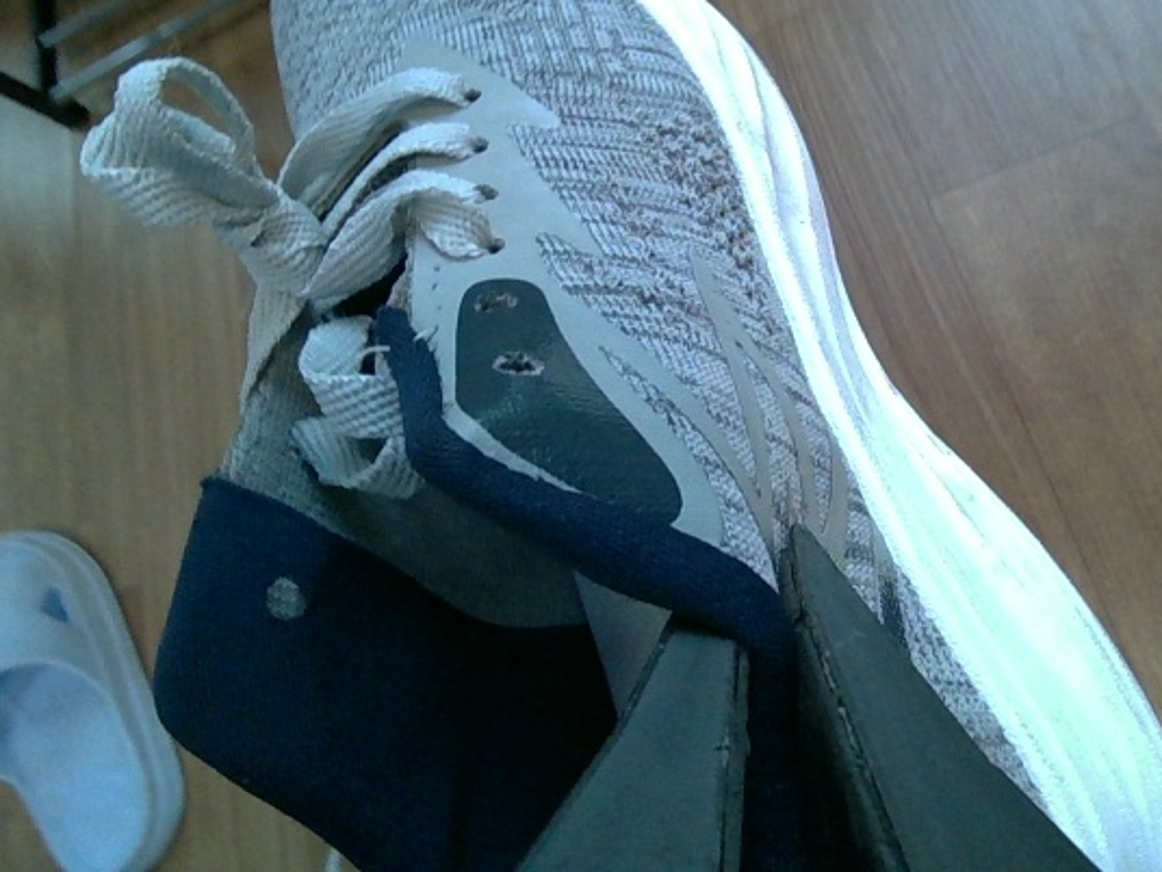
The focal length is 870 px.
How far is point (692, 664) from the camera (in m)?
0.072
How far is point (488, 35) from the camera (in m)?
0.155
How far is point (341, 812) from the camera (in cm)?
11.5
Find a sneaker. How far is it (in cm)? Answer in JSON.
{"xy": [566, 393], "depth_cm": 9.4}
